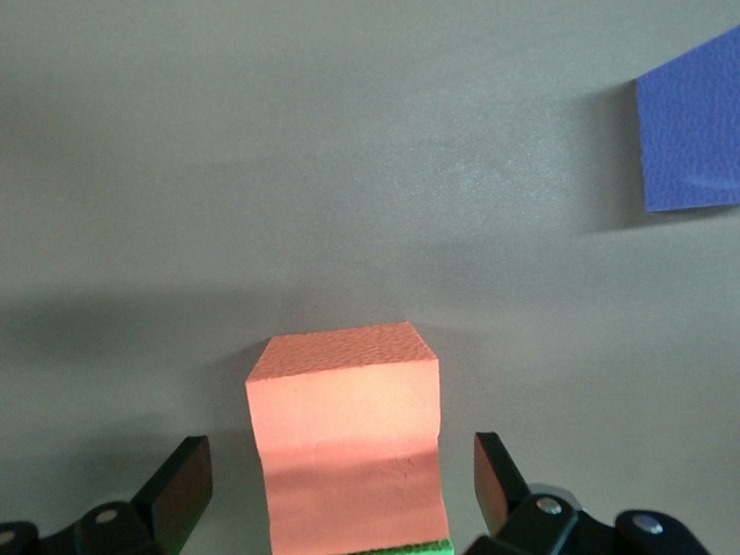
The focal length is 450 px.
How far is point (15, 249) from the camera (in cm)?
18.6
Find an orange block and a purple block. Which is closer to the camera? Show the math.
Orange block: at (345, 399), depth: about 13.9 cm
Purple block: at (689, 95), depth: about 17.0 cm
Comparison: 13.9 < 17.0
Answer: orange block
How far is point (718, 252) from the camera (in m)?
0.21
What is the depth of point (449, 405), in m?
0.21
